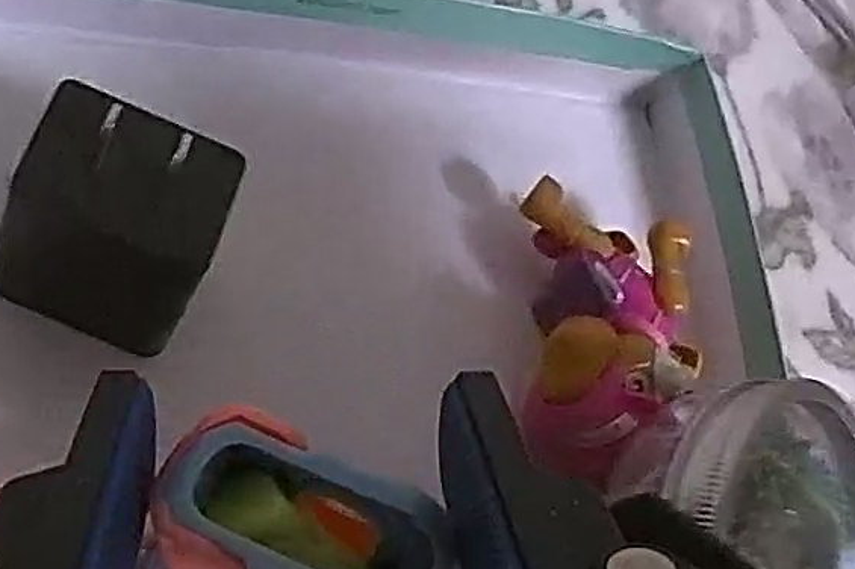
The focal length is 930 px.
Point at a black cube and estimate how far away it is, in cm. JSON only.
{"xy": [121, 203], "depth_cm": 16.0}
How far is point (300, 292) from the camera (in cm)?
21.8
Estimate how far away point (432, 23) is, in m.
0.244
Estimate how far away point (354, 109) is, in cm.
24.7
